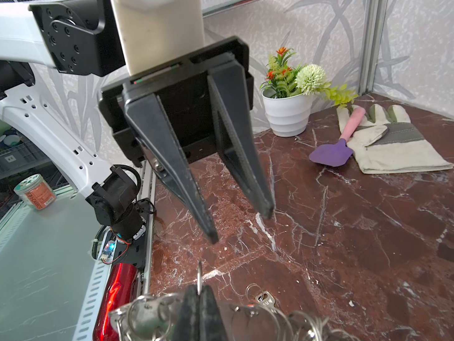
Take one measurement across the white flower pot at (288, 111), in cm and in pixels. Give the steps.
Actual size ≈ 11.3 cm
Edge pixels: (265, 111), (308, 117)
Apparent size = √((308 − 265)² + (117 − 111)²) = 43 px
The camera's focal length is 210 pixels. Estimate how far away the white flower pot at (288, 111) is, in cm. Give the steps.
Depth = focal length × actual size ÷ apparent size = 210 × 11.3 ÷ 43 = 55.2 cm
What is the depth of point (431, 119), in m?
0.485
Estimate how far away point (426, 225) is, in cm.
32.0
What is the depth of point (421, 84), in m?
0.545
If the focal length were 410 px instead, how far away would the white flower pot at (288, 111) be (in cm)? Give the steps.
Depth = focal length × actual size ÷ apparent size = 410 × 11.3 ÷ 43 = 107.7 cm
